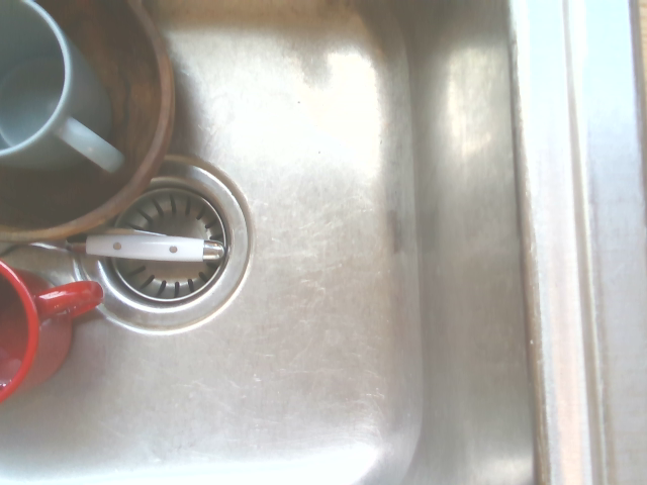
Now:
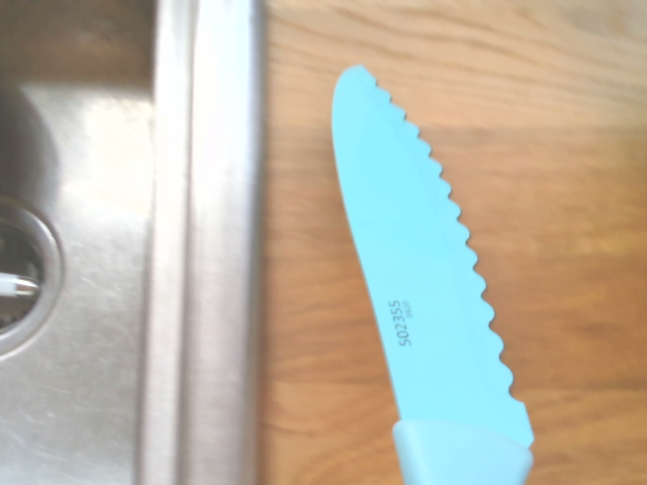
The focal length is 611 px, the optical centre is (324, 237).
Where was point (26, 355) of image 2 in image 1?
[223, 320]
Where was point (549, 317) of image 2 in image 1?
out of view
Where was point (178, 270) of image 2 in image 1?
[570, 249]
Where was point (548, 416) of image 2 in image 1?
out of view
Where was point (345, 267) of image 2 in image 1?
out of view
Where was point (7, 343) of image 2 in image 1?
[200, 308]
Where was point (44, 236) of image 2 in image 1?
[226, 196]
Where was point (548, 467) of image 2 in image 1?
out of view
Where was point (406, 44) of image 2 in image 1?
out of view
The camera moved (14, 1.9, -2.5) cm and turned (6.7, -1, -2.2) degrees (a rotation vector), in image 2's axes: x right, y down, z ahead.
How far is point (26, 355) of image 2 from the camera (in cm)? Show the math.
Same point in image 1: (223, 320)
Lens distortion: small
Corrected for the turn = (223, 320) rotated by (-6.7, 1, 2.2) degrees = (227, 390)
Shift in x = 227 - 26 = 201 px
Pixels from centre = 227 - 324 = -97 px
Depth = (focal length × move right - pixels from centre × move ahead) / shift = (611 × 14 - (-97) × (-2.5)) / 201 = (8554 - 242.5) / 201 = 8311.5 / 201 = 41.4 cm
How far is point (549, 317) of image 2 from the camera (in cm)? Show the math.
Same point in image 1: out of view, so can't triangulate
Estimated depth ≈ 23.1 cm
